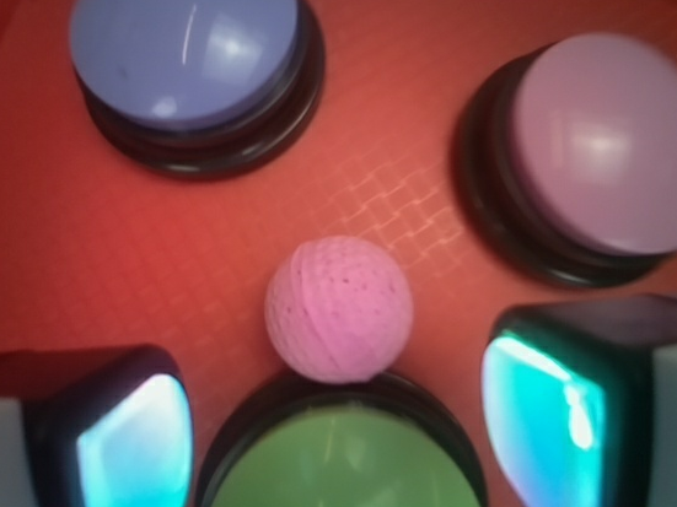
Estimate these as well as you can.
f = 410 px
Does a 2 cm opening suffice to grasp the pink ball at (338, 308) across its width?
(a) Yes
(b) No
b
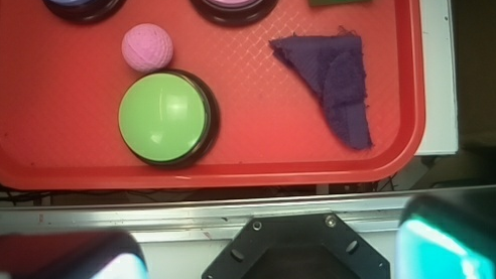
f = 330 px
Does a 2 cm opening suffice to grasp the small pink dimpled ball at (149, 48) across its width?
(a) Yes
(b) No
b
